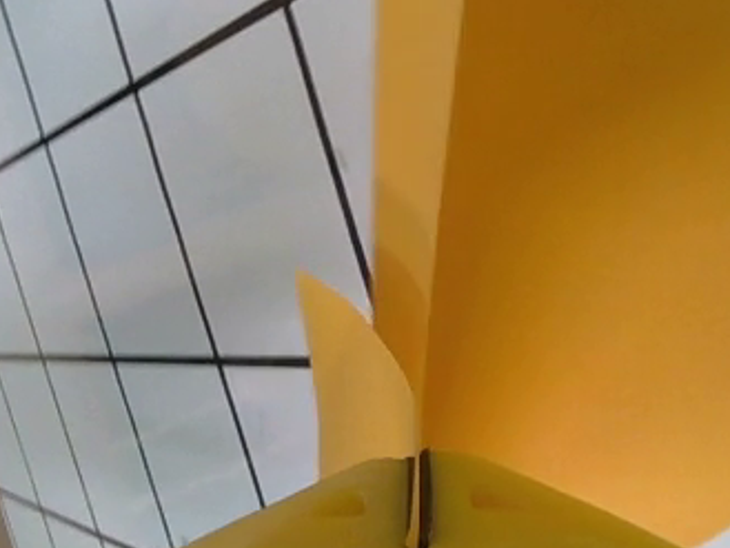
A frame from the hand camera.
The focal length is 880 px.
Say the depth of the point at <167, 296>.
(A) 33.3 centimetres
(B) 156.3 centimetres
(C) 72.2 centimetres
A
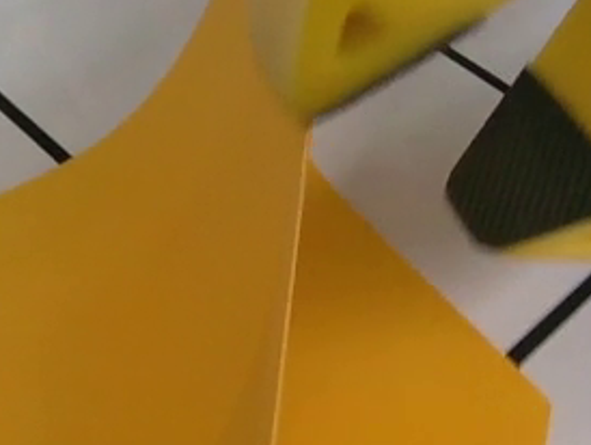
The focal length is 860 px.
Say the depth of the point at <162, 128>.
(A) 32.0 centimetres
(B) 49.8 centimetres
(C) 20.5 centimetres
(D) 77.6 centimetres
C
